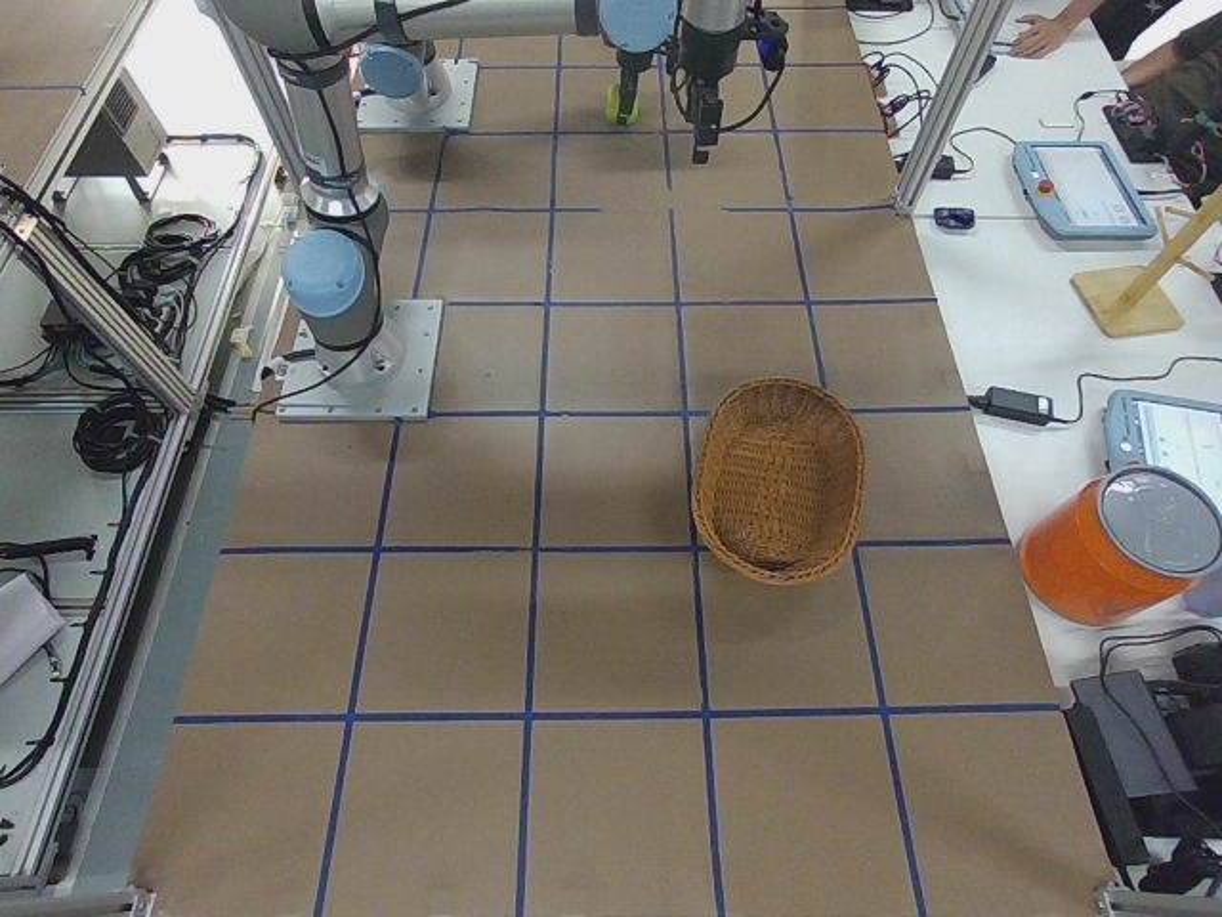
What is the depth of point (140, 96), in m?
2.229
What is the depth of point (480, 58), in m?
1.690
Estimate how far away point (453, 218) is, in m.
1.404
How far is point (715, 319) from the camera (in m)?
1.278
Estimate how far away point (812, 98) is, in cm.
160.3
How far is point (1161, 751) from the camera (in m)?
0.899
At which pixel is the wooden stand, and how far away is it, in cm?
(1121, 302), 137.4 cm
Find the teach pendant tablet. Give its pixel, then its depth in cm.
(1075, 190), 152.5 cm
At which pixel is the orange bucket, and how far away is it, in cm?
(1121, 543), 92.1 cm
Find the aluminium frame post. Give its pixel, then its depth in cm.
(976, 48), 110.8 cm
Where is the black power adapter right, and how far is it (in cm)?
(1001, 402), 125.6 cm
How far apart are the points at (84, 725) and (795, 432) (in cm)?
167.6
